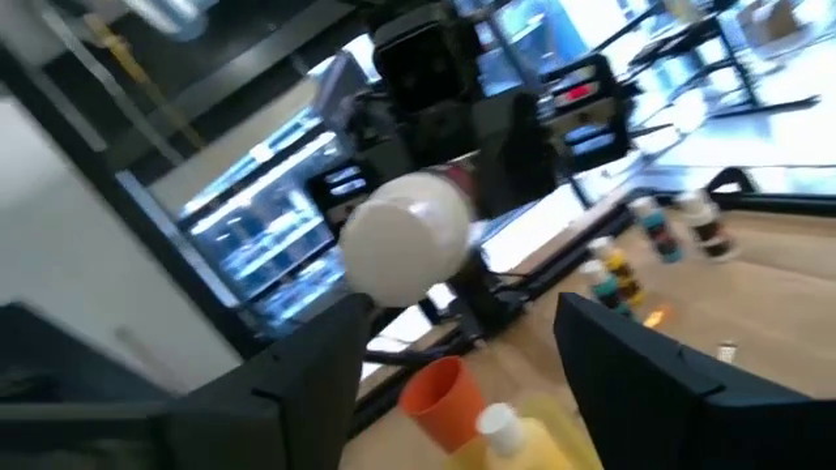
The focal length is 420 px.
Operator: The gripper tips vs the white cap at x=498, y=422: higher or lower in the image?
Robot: In the image, the gripper tips appear higher than the white cap at x=498, y=422.
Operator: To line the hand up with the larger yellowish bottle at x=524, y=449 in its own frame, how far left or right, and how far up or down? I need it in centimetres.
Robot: The sideways and vertical offset from the gripper's axis to the larger yellowish bottle at x=524, y=449 is 5.6 cm to the right and 18.4 cm down.
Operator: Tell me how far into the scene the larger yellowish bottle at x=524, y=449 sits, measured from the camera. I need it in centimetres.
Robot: Around 28.9 cm.
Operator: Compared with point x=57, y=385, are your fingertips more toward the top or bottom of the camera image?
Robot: The fingertips are closer to the top edge than point x=57, y=385.
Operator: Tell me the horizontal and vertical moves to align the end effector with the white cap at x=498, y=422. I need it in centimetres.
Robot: 3.9 cm to the right and 16.8 cm down should do it.
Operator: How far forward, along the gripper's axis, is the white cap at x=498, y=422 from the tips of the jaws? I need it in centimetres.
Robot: About 13.3 cm, forward only.
